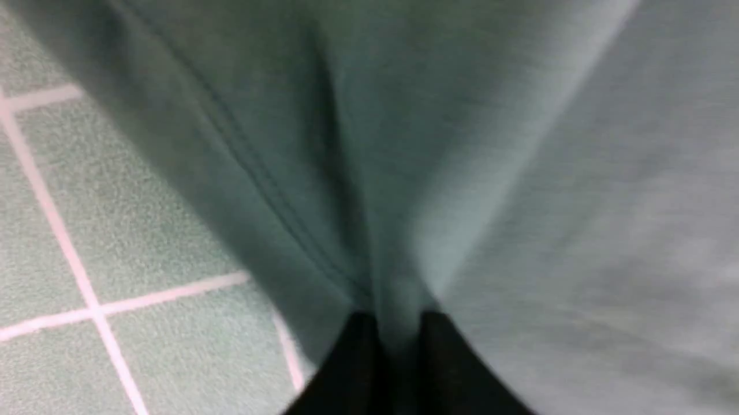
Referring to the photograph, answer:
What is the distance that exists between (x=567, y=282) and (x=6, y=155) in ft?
0.43

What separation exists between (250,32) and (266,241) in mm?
46

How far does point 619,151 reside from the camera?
0.12 meters

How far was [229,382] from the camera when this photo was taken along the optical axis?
13.6 cm

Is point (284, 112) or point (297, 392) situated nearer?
point (284, 112)

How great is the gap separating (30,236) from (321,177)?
6.7 cm

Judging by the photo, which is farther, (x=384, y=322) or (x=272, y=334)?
(x=272, y=334)

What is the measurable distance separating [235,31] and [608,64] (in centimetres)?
8.0

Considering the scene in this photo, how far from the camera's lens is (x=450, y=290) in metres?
0.13

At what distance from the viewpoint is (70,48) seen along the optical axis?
105 mm

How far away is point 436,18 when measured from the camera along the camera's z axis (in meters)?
0.11

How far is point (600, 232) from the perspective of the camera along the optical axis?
0.13 m

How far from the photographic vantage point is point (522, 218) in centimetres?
12.4

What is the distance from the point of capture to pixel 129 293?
124 mm

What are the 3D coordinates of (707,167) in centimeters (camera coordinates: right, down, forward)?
(7.8, -1.2, 12.5)

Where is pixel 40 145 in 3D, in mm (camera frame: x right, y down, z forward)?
(-72, -15, 111)

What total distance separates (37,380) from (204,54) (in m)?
0.09

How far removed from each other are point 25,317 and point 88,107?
0.177 feet

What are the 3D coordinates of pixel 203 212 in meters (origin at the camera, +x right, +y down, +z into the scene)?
(-0.040, -0.001, 0.119)

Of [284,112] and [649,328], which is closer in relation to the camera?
[284,112]

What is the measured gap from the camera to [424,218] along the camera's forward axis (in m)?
0.12
